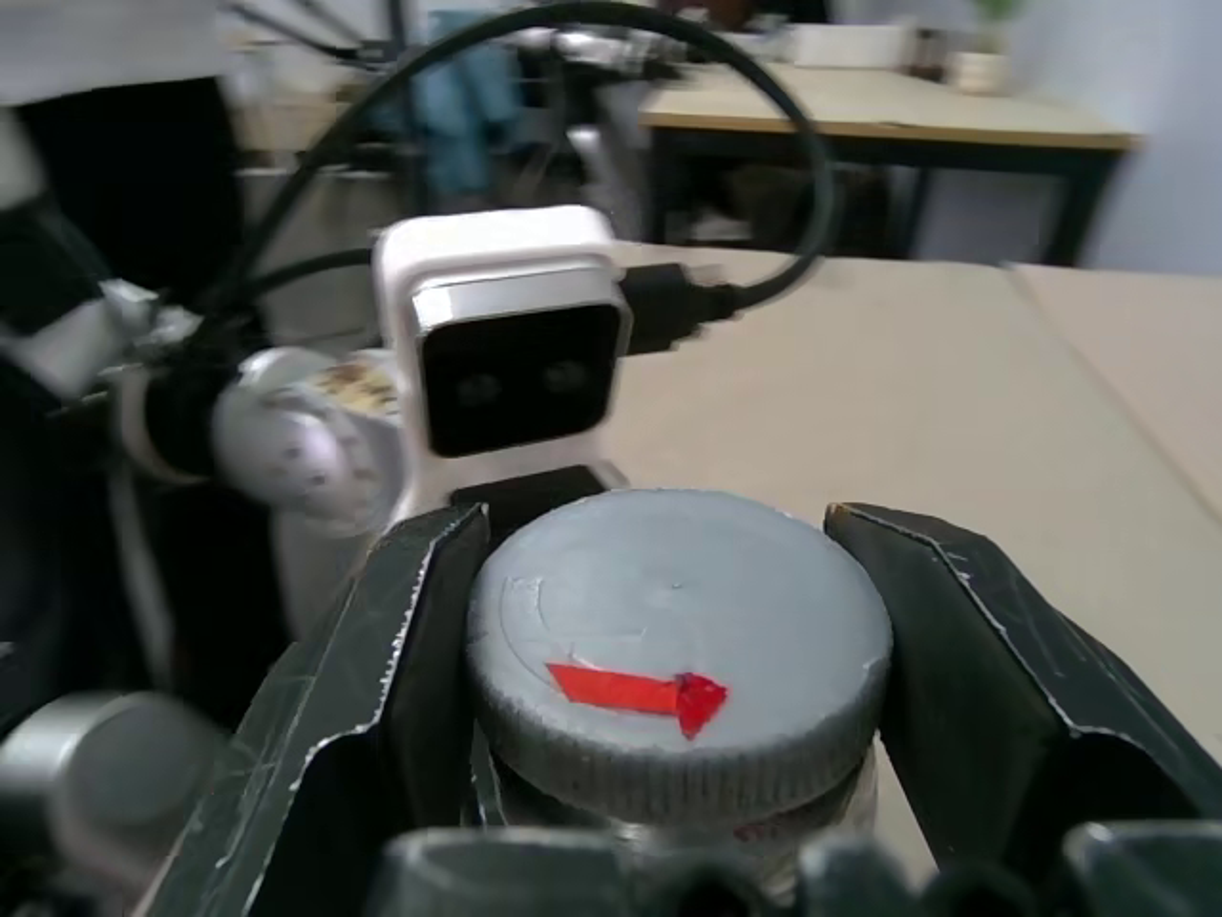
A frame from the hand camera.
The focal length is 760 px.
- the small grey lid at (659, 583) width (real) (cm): 4
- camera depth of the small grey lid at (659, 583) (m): 0.08
